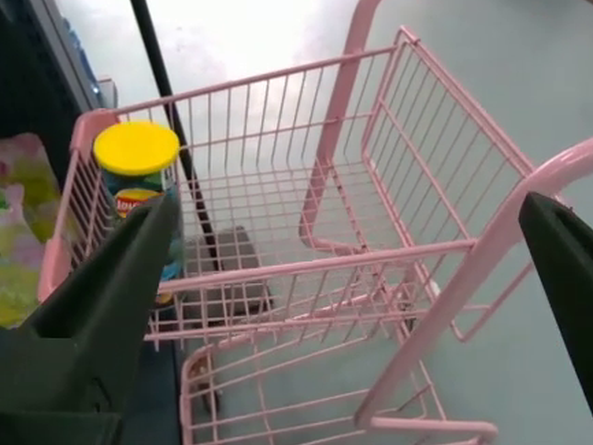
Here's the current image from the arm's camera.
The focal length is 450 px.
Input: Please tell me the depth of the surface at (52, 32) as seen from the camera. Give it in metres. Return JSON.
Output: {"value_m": 0.620}
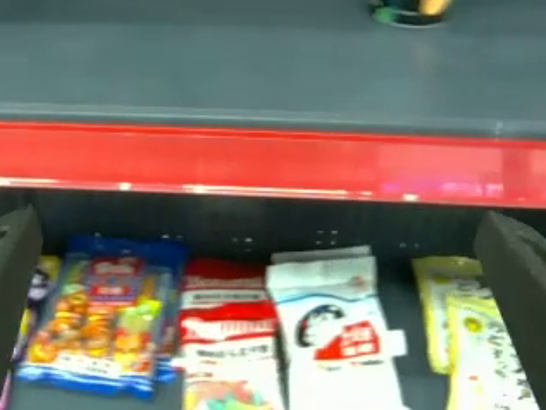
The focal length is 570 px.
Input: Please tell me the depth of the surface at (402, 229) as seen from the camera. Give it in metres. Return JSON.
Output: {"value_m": 0.814}
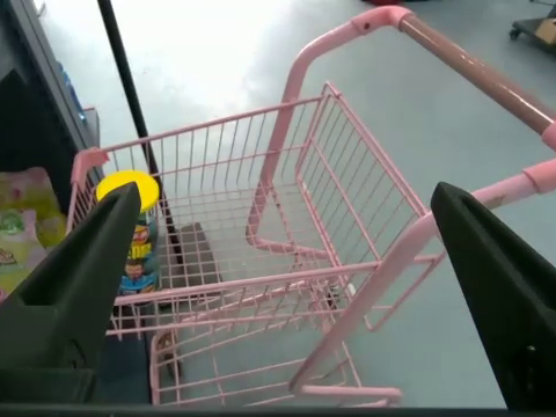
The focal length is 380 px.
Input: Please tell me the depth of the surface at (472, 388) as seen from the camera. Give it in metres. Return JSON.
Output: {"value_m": 1.048}
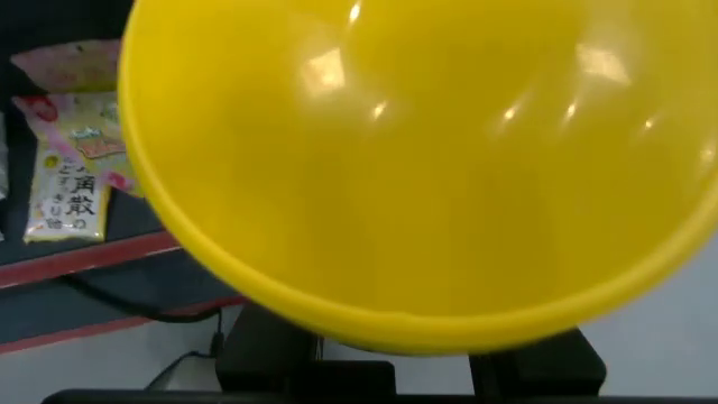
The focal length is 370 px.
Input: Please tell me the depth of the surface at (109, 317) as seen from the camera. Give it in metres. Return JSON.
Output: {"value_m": 0.980}
